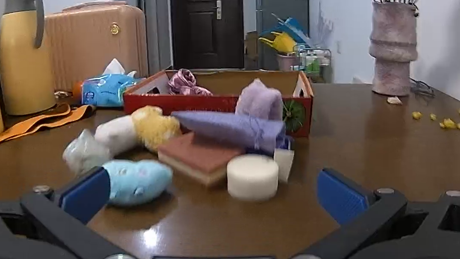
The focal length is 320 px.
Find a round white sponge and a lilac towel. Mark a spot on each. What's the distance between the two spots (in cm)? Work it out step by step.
Round white sponge: at (253, 175), depth ≈ 34.4 cm
Lilac towel: at (262, 102), depth ≈ 44.9 cm
Gap in the image plane ≈ 8.3 cm
Depth gap = 44.9 − 34.4 = 10.5 cm
Distance = √(gap in the image plane² + depth gap²) = √(8.3² + 10.5²) = 13.4 cm
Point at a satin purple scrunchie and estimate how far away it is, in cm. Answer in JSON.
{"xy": [182, 84], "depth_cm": 71.8}
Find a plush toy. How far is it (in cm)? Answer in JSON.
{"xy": [139, 183], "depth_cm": 33.3}
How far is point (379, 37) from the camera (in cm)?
73.1
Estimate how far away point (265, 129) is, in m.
0.391
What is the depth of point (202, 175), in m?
0.370
